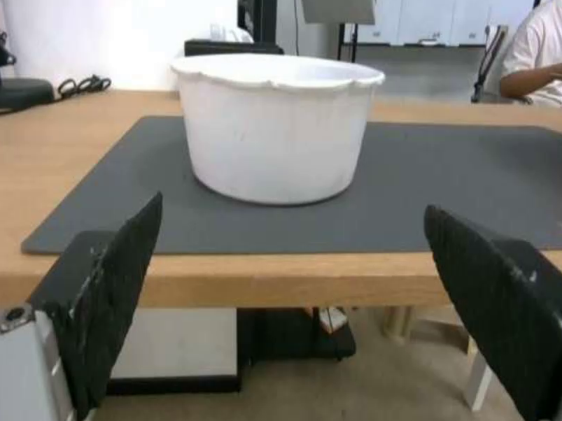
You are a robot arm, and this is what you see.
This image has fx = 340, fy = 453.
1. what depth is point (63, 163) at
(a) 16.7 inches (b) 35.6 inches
a
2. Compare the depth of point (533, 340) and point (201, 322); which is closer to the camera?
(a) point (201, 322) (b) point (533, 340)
b
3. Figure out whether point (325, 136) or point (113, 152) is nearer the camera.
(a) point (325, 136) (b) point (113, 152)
a
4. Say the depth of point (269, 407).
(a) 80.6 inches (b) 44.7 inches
b
